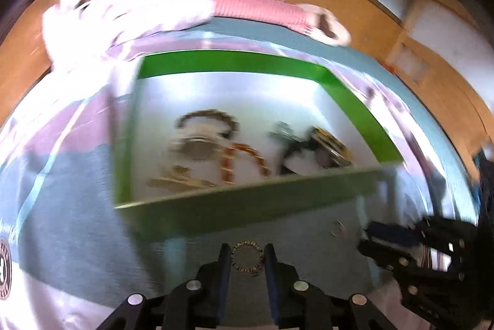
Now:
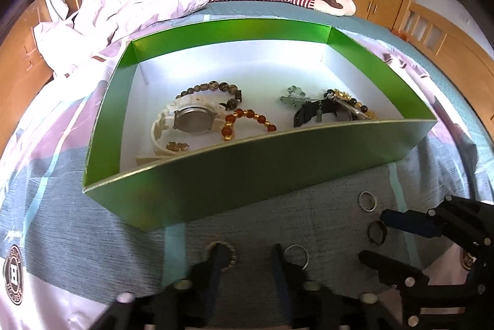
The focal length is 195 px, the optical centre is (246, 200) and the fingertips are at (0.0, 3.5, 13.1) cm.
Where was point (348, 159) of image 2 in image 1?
[324, 196]
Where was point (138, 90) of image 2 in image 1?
[143, 105]
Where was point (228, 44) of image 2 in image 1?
[229, 73]
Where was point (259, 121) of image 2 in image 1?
[252, 154]
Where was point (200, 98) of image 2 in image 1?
[203, 130]
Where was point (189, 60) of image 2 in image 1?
[193, 82]
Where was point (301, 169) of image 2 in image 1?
[288, 204]
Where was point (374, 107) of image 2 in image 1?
[350, 145]
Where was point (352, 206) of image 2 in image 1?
[324, 232]
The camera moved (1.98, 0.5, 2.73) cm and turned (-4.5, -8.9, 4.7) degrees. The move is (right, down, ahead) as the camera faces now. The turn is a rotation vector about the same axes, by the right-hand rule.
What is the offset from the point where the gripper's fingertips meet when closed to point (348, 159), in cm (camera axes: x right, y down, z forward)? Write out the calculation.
Match in image 1: (324, 196)
Lens distortion: too large to triangulate
Depth by eye ~ 11.8 cm
Right of the camera ~ 7.0 cm
Down from the camera ~ -2.8 cm
Offset = (right, down, depth) - fingertips = (7.0, -2.8, 11.8) - (0.0, 3.5, 13.1) = (7.0, -6.3, -1.3) cm
Between the fingers? no
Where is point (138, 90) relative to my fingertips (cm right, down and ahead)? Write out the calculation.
Match in image 1: (143, 105)
Lens distortion: too large to triangulate
Depth by eye ~ 16.2 cm
Right of the camera ~ -11.7 cm
Down from the camera ~ -11.9 cm
Offset = (right, down, depth) - fingertips = (-11.7, -11.9, 16.2) - (0.0, 3.5, 13.1) = (-11.7, -15.4, 3.1) cm
Between the fingers? no
